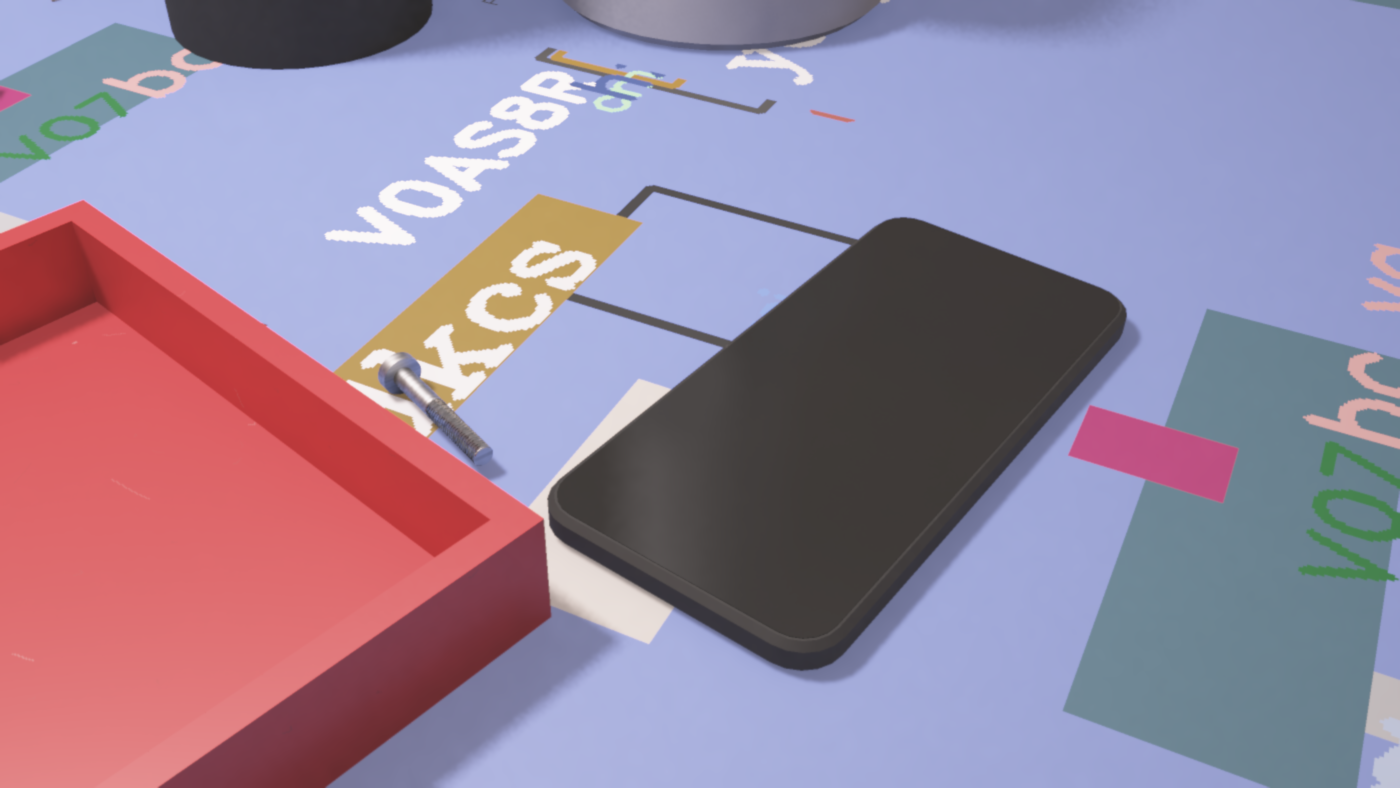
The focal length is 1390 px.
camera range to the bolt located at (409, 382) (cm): 31.2
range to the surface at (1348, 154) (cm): 41.5
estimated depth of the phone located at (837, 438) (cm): 29.7
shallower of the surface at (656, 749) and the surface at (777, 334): surface at (656, 749)
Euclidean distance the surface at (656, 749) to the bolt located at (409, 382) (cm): 11.0
